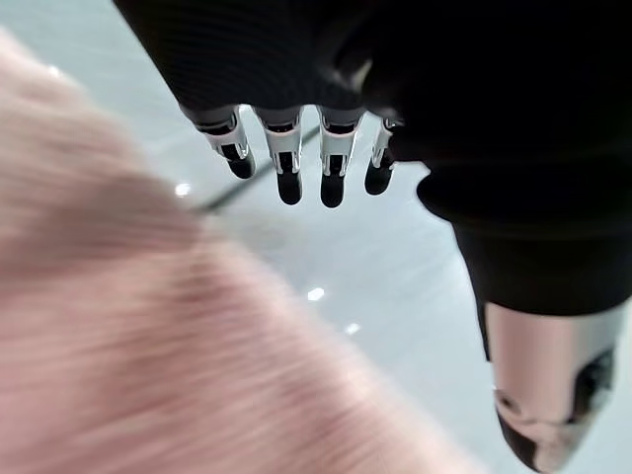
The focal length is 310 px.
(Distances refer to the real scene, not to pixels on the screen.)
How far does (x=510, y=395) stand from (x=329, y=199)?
0.433ft

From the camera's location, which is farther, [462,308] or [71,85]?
[462,308]

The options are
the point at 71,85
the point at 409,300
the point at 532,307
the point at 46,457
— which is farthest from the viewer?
the point at 409,300

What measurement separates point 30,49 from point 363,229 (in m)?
0.253

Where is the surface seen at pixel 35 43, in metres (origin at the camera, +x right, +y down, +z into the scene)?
(-0.176, -0.129, 0.185)

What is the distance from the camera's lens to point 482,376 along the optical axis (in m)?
0.255

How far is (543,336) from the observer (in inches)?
2.61

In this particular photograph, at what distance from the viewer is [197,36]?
2.57 inches

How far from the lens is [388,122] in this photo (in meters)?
0.081

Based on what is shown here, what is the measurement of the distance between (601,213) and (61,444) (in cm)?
15.3

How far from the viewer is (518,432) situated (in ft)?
0.284

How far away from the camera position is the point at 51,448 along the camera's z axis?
0.098m

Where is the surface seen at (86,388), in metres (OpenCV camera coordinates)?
(-0.085, 0.048, 0.111)

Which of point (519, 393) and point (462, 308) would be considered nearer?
point (519, 393)

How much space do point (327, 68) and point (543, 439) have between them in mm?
108

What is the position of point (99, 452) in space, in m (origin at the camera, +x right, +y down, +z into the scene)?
(-0.075, 0.067, 0.104)

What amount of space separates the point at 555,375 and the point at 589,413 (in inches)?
0.64

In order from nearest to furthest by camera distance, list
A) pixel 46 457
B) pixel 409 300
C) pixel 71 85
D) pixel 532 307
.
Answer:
pixel 532 307 → pixel 46 457 → pixel 71 85 → pixel 409 300

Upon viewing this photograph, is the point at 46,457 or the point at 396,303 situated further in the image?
the point at 396,303

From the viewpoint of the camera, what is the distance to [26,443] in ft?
0.311

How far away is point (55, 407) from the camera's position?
0.103m

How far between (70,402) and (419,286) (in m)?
0.245

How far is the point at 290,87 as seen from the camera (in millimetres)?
78
